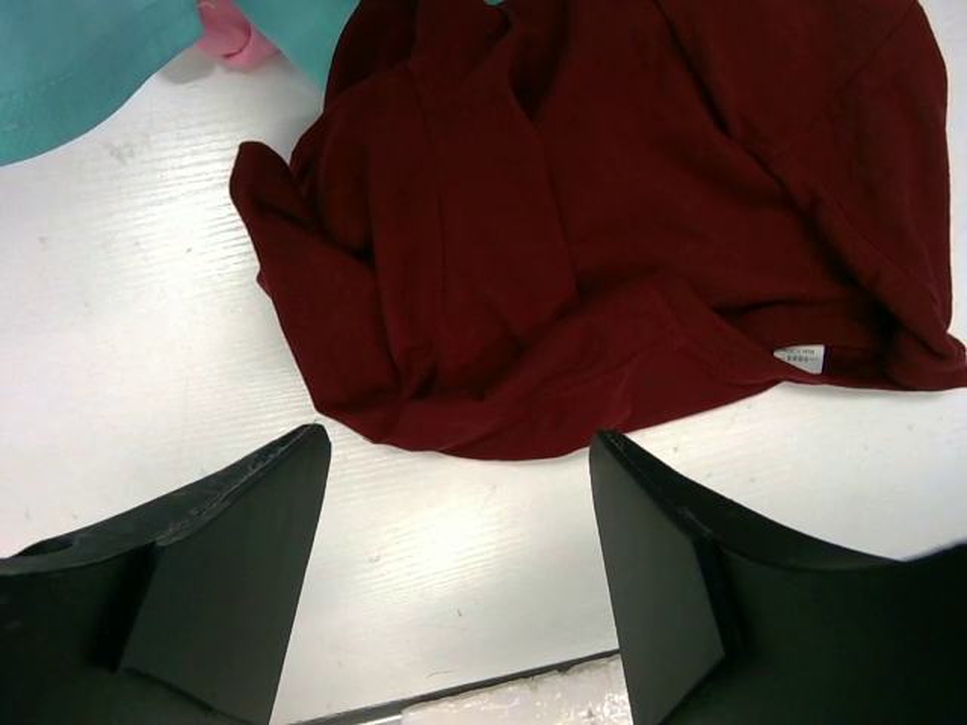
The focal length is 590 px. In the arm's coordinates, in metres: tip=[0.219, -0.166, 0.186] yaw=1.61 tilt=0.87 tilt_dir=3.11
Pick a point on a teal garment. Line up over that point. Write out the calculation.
Teal garment: pixel (76, 56)
Where the gripper would land: (444, 403)
Error right in the picture ≈ -0.102 m
Error up in the picture ≈ 0.101 m
Picture right, in the arm's axes = (cos(yaw), sin(yaw)) = (cos(1.61), sin(1.61)) = (-0.039, 0.999)
Picture up, in the arm's axes = (-sin(yaw), cos(yaw)) = (-0.999, -0.039)
Move = error right * picture right + error up * picture up = -0.102 * (-0.039, 0.999) + 0.101 * (-0.999, -0.039) = (-0.097, -0.106) m
Goal = tip + move = (0.219, -0.166) + (-0.097, -0.106) = (0.122, -0.272) m
Distance to move = sqrt((-0.097)^2 + (-0.106)^2) = 0.144 m
Lined up before moving (within 0.02 m)? 0.144 >= 0.02, so no
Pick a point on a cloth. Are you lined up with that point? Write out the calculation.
Cloth: pixel (555, 219)
Where the gripper would land: (444, 403)
Error right in the picture ≈ 0.048 m
Error up in the picture ≈ 0.084 m
Picture right, in the arm's axes = (cos(yaw), sin(yaw)) = (cos(1.61), sin(1.61)) = (-0.039, 0.999)
Picture up, in the arm's axes = (-sin(yaw), cos(yaw)) = (-0.999, -0.039)
Move = error right * picture right + error up * picture up = 0.048 * (-0.039, 0.999) + 0.084 * (-0.999, -0.039) = (-0.086, 0.045) m
Goal = tip + move = (0.219, -0.166) + (-0.086, 0.045) = (0.133, -0.121) m
Distance to move = sqrt((-0.086)^2 + 0.045^2) = 0.097 m
Lined up (within 0.02 m)? 0.097 >= 0.02, so no
